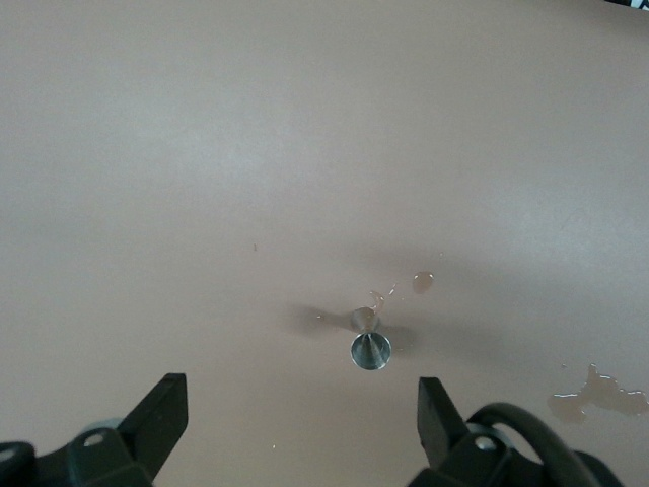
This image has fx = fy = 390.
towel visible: 0
